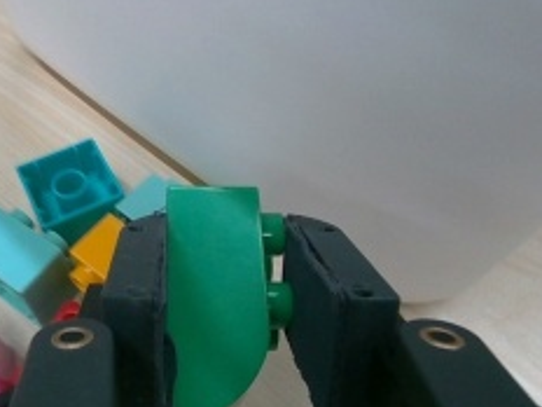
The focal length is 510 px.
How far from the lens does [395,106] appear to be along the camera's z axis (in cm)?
11.6

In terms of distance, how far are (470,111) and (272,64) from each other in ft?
0.156

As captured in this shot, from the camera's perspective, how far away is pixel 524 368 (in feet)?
0.604

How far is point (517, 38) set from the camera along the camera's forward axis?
93mm

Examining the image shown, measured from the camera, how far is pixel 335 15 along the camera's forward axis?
109 millimetres

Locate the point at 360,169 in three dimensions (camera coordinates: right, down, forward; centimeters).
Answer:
(2.2, -0.8, 13.5)

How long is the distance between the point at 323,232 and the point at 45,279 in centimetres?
9.7

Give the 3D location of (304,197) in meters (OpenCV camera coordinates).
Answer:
(0.010, -0.002, 0.159)

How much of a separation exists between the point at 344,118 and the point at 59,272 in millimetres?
99

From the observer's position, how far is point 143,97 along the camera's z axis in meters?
0.185

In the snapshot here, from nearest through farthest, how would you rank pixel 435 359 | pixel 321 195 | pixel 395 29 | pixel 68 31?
pixel 435 359, pixel 395 29, pixel 321 195, pixel 68 31

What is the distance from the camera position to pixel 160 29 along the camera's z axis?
0.150m

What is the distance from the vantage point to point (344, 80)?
119 mm

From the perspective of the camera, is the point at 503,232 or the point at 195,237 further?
the point at 503,232

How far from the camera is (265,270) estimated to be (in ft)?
0.345

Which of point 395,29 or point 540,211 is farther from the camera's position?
point 540,211

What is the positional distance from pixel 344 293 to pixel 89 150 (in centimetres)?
14.2
